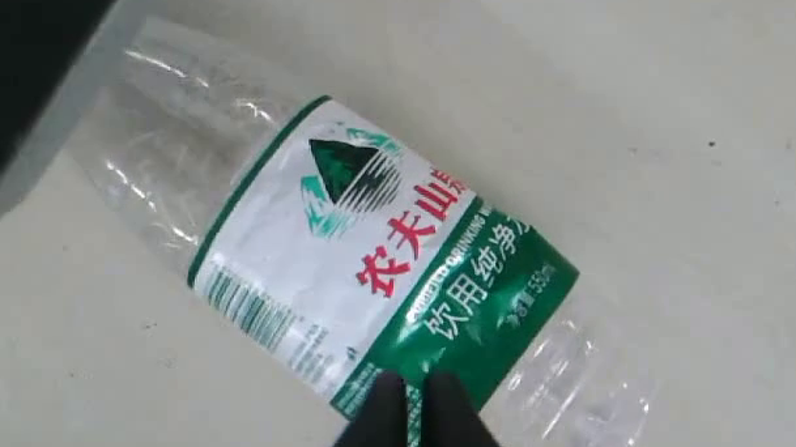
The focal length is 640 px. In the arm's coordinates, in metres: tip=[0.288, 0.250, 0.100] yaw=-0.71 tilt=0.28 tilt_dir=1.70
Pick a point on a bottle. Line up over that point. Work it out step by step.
Bottle: pixel (347, 251)
Going straight down, the gripper lands at: (451, 337)
Gap right in the image ~ -0.030 m
Gap up in the image ~ 0.021 m
Image right, in the arm's axes = (cos(yaw), sin(yaw)) = (cos(-0.71), sin(-0.71)) = (0.758, -0.652)
Image up, in the arm's axes = (-sin(yaw), cos(yaw)) = (0.652, 0.758)
Move = gap right * image right + gap up * image up = -0.030 * (0.758, -0.652) + 0.021 * (0.652, 0.758) = (-0.009, 0.035) m
New position = tip + move = (0.288, 0.250) + (-0.009, 0.035) = (0.279, 0.285) m
Length of the move = sqrt((-0.009)**2 + 0.035**2) = 0.036 m
Lined up before moving (within 0.02 m)? 0.036 >= 0.02, so no
